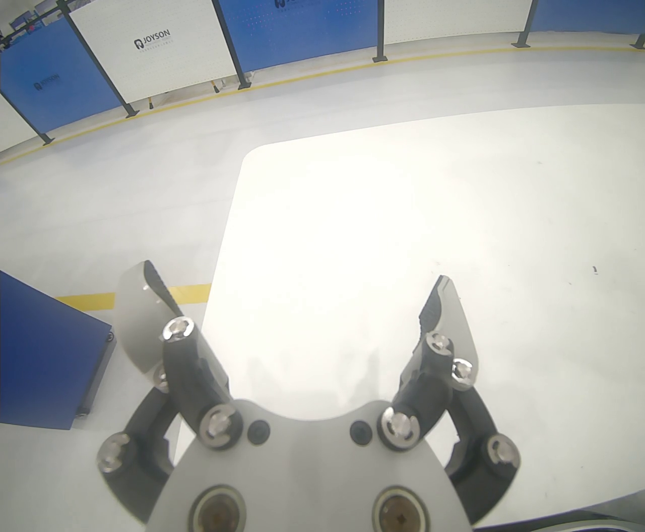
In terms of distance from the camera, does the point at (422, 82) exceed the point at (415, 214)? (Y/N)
Y.
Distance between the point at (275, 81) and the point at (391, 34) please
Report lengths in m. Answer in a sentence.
Taking depth into account, the point at (275, 81) and the point at (391, 34) are 1.32 m apart.
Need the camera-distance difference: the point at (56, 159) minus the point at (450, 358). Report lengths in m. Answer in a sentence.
With the point at (450, 358) set to zero depth, the point at (56, 159) sits at 2.62 m.
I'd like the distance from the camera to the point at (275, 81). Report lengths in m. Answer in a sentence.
The point at (275, 81) appears at a camera distance of 2.73 m.
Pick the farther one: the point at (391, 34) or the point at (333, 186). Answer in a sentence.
Seen from the camera, of the point at (391, 34) and the point at (333, 186) the further one is the point at (391, 34).
